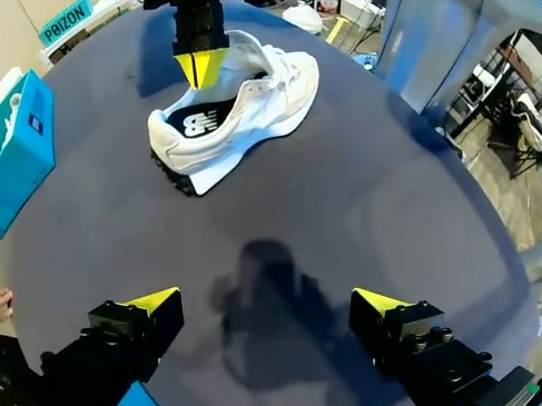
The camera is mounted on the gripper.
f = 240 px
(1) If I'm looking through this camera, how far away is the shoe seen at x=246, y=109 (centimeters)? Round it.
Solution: 24
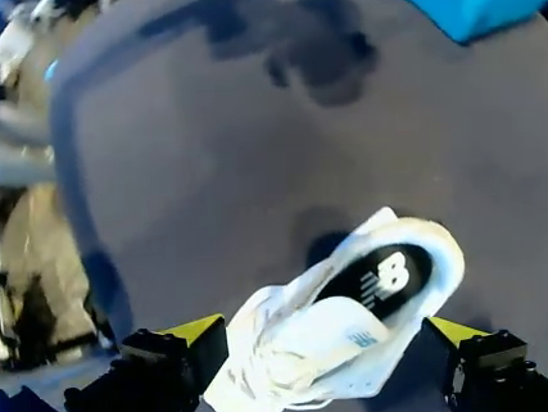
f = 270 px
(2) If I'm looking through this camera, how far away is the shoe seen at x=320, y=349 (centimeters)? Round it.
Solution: 17
